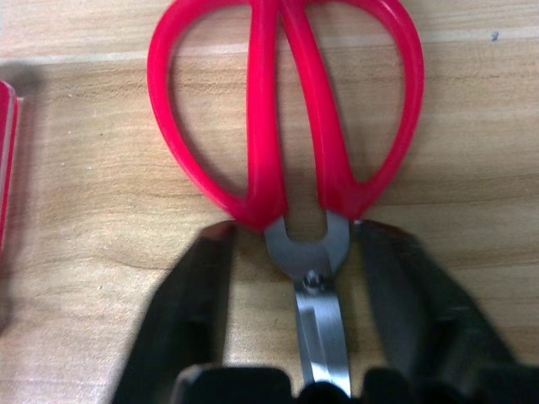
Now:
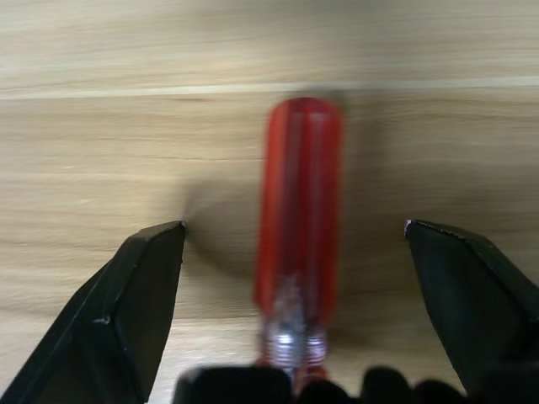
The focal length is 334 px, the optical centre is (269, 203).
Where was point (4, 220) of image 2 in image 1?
out of view
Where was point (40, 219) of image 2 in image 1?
out of view
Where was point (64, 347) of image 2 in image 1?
on the gripper
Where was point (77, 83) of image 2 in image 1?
out of view
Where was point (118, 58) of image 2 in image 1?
out of view
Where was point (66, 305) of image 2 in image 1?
on the gripper
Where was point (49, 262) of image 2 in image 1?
out of view
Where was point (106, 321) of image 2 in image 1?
on the gripper
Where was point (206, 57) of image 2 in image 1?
out of view
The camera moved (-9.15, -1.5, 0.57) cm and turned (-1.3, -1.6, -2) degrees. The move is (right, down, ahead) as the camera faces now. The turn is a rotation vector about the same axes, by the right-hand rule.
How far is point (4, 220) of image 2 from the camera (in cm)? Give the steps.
Same point in image 1: out of view, so can't triangulate
Depth ≈ 11.4 cm
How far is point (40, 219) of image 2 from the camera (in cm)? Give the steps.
Same point in image 1: out of view, so can't triangulate
Depth ≈ 11.3 cm
